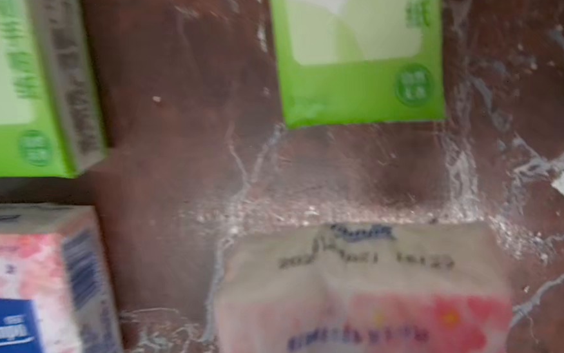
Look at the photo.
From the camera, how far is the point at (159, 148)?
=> 19.4 centimeters
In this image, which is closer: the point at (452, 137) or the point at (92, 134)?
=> the point at (452, 137)
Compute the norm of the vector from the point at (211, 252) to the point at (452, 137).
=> 11.4 centimeters
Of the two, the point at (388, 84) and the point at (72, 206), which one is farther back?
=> the point at (72, 206)
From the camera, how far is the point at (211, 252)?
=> 20.3 centimeters
